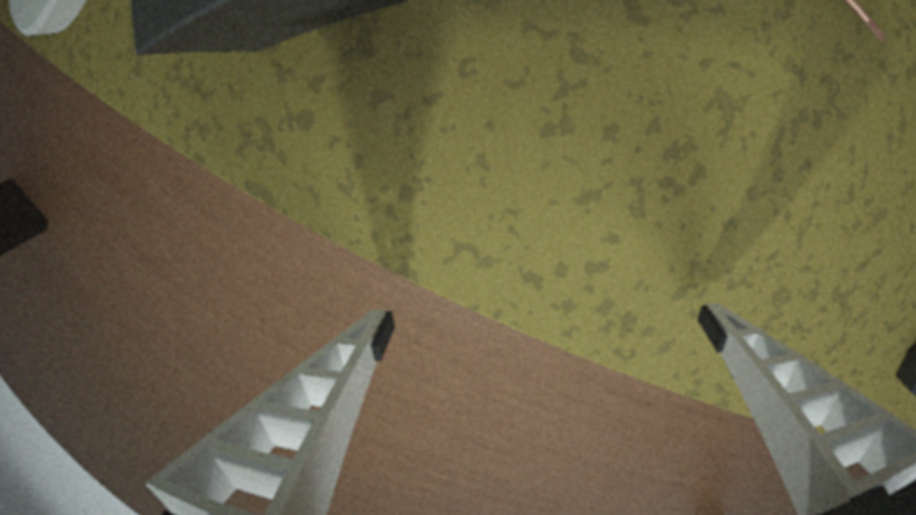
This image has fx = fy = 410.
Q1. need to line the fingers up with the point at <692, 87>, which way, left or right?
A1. Right.

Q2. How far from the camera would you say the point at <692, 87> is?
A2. Approx. 10.5 cm.

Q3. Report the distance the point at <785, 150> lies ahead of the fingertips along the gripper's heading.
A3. Approx. 1.0 cm.

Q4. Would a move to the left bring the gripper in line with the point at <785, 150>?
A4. No.

